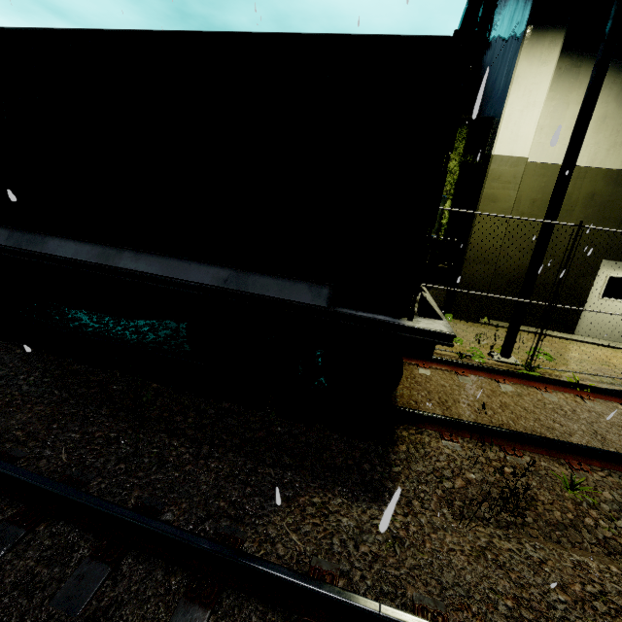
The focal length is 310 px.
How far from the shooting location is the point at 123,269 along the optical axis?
395cm

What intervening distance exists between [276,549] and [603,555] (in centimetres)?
290

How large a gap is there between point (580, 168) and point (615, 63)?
2626 mm

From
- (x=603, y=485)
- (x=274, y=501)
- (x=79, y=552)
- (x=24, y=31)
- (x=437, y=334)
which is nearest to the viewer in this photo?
(x=79, y=552)

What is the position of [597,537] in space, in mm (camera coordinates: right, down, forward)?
(2660, 2109, 2891)

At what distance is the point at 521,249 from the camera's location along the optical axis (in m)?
9.97

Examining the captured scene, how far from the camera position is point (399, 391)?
4.88m

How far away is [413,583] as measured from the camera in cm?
221

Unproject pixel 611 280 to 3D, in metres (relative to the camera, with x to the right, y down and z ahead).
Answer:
(9.38, -0.95, 9.70)

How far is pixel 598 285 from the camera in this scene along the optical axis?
9.79m

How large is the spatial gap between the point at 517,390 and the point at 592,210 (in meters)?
7.56

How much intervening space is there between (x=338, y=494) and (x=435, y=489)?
1032 mm

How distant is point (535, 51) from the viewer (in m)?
8.34

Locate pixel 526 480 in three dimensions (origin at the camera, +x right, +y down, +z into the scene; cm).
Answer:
(234, 184, 338)

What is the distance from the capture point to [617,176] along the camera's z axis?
896 cm

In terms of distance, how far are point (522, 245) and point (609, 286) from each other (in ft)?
9.61

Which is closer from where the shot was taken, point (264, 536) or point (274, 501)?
point (264, 536)

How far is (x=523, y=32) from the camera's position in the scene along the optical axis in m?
8.40

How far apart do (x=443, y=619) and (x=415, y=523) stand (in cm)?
81

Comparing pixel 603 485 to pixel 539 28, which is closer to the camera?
pixel 603 485

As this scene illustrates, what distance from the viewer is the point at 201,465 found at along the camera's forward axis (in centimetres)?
306

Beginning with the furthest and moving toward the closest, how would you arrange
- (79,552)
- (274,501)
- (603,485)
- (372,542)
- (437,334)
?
1. (603,485)
2. (437,334)
3. (274,501)
4. (372,542)
5. (79,552)

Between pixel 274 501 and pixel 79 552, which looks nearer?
pixel 79 552
